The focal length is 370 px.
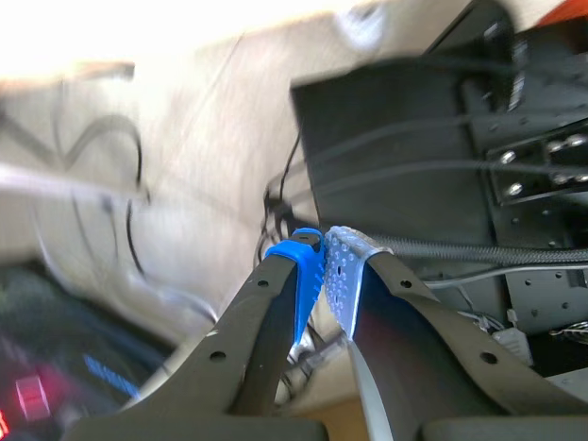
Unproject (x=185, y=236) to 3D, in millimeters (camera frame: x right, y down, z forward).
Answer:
(-258, 38, 882)

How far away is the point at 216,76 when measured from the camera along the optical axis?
88.3 cm

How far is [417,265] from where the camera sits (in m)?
0.351

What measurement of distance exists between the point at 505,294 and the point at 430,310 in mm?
336

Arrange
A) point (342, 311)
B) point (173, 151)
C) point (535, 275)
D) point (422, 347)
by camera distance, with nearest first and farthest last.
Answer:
point (422, 347), point (342, 311), point (535, 275), point (173, 151)

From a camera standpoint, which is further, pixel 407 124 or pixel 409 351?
pixel 407 124

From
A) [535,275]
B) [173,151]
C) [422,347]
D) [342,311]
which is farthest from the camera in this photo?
[173,151]

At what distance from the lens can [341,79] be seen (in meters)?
0.369

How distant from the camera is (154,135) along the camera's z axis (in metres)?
0.883

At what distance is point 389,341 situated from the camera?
9.1 cm

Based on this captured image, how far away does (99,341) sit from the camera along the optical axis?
0.783 metres

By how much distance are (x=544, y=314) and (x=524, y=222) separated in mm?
91

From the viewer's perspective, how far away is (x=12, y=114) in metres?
0.888

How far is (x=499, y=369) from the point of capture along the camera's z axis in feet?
0.200

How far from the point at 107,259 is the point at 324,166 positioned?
71.7cm

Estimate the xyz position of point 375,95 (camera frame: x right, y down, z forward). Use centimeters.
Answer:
(8.0, -12.3, 36.8)

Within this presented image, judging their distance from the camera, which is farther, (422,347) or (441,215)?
(441,215)

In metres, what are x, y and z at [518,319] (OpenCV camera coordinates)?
(0.216, 0.095, 0.351)

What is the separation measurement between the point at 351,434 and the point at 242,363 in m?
0.798

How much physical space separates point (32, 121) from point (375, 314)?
1.054 m

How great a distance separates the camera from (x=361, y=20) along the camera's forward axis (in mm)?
877

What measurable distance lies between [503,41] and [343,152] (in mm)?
173

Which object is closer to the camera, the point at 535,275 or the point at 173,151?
the point at 535,275
